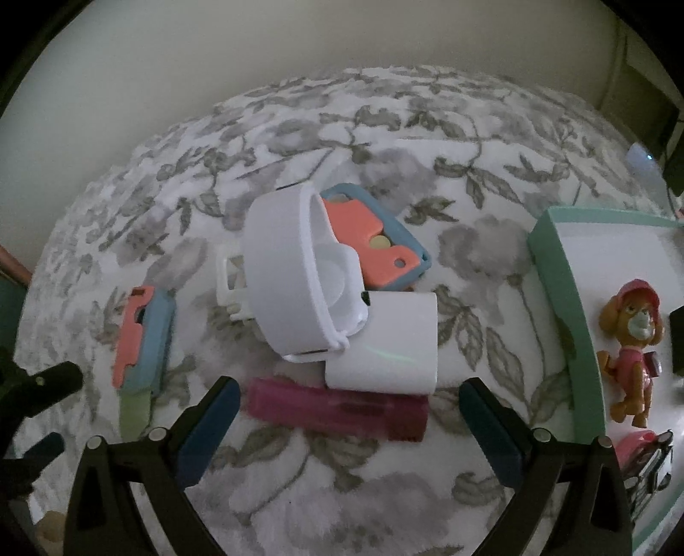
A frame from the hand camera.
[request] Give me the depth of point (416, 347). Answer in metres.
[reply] Approximately 0.095 m
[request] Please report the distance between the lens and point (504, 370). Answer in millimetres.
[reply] Approximately 110 mm
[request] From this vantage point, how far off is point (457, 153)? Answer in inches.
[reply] Approximately 6.3 in
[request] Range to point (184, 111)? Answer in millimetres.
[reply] Approximately 313 mm
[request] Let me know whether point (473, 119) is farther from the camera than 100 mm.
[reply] Yes
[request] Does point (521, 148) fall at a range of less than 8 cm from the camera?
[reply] No
